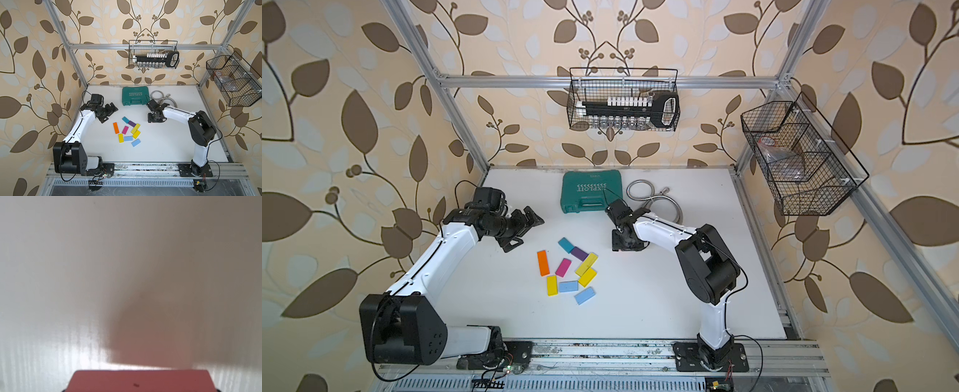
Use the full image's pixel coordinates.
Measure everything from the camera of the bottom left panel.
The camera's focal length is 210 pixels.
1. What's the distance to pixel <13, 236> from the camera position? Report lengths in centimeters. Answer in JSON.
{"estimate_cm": 10.8}
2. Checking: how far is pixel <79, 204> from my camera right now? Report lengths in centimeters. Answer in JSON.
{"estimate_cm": 10.3}
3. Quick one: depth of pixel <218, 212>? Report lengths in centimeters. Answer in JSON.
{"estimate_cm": 9.9}
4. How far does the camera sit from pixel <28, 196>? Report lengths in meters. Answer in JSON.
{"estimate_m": 0.104}
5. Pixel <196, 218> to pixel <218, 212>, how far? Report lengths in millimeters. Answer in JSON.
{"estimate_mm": 10}
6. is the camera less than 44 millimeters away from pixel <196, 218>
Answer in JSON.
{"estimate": false}
